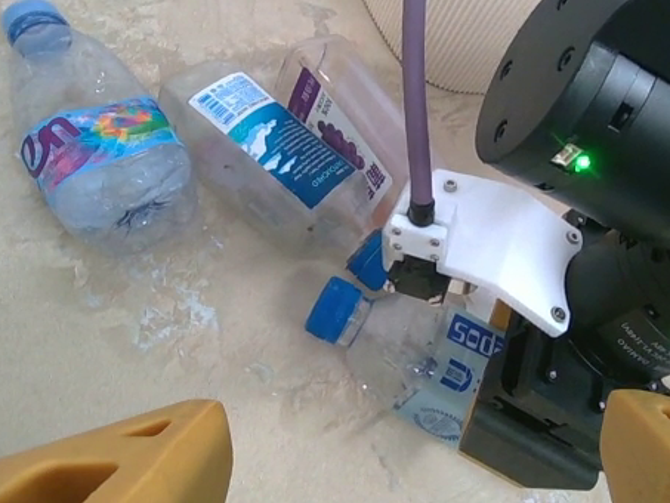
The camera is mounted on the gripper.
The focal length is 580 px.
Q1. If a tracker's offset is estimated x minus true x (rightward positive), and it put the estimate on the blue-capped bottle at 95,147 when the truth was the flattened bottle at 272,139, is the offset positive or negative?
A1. negative

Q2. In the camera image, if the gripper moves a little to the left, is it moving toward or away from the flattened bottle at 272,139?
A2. toward

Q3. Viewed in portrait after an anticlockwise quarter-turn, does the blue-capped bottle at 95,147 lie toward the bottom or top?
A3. bottom

